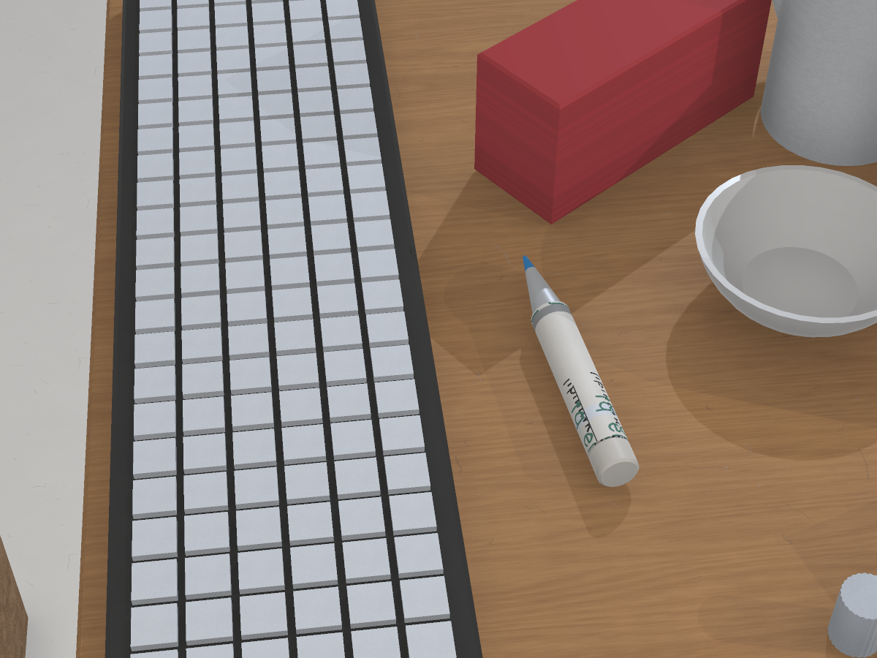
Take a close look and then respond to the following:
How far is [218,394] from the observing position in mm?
622

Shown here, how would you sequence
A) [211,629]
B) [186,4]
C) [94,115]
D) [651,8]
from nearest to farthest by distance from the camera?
[211,629], [651,8], [186,4], [94,115]

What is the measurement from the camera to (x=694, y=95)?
735 millimetres

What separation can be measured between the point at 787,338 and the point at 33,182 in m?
1.27

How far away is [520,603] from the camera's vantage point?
57.2 centimetres

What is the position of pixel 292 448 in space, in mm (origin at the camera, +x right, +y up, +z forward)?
(-56, -46, 600)

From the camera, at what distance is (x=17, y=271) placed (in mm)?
1671

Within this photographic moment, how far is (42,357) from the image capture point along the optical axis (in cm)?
158.5

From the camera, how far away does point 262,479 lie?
23.22 inches

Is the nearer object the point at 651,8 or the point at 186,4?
the point at 651,8

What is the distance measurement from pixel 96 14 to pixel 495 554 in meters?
1.56

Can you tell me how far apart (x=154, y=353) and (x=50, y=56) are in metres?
1.39

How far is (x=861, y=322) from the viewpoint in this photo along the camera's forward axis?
629mm

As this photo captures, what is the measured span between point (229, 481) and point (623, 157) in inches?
9.82

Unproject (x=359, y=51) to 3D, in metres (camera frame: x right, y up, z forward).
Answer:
(-0.039, 0.137, 0.774)

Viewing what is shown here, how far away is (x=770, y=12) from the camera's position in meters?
0.83

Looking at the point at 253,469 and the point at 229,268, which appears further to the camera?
the point at 229,268
